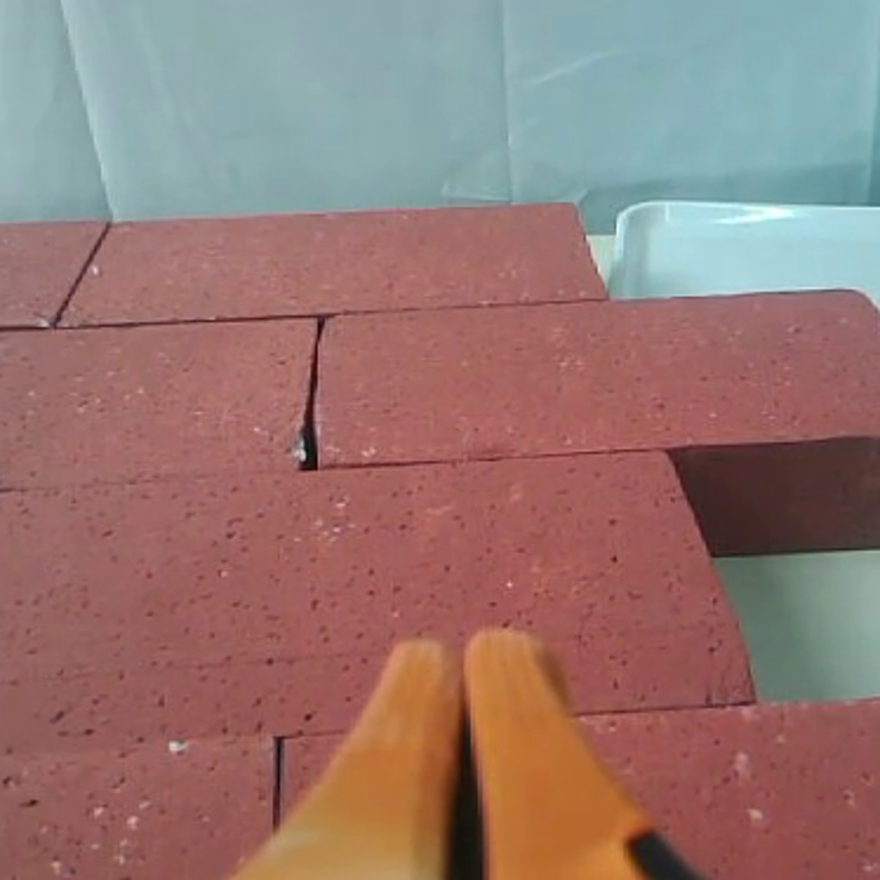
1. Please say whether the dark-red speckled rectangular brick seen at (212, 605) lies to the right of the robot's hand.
No.
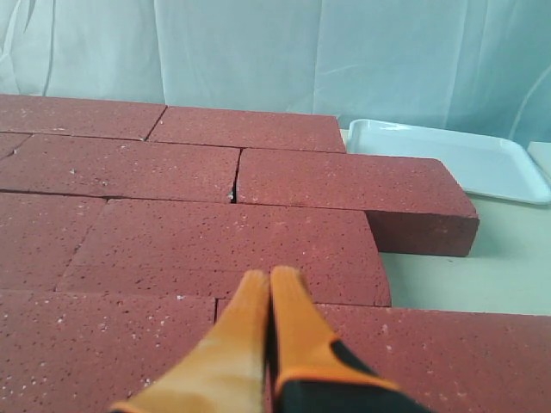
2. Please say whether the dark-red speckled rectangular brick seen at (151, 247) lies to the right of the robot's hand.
No.
